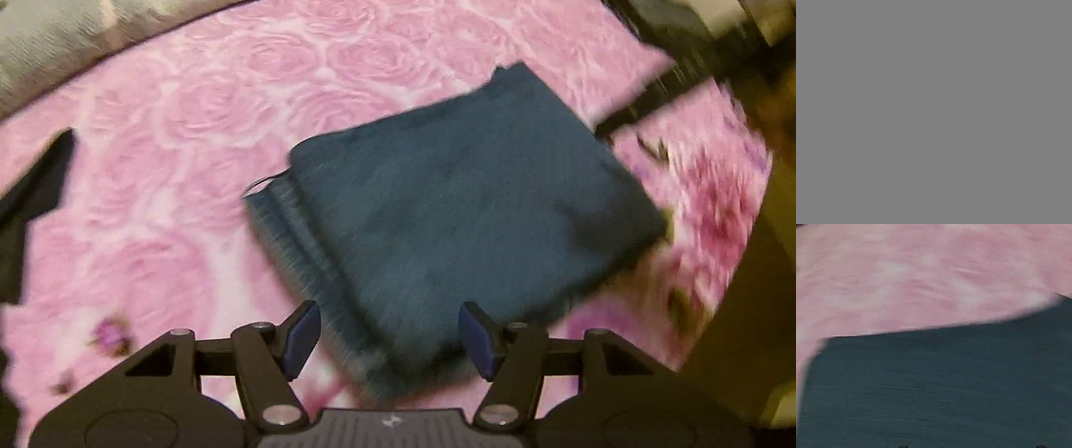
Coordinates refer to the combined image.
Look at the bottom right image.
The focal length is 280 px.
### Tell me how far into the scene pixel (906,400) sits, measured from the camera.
27.8 cm

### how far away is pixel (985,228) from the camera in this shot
36.7 cm

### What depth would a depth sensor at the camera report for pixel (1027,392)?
24.0 cm

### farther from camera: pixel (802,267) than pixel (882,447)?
yep

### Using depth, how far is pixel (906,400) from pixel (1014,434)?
11.1 cm

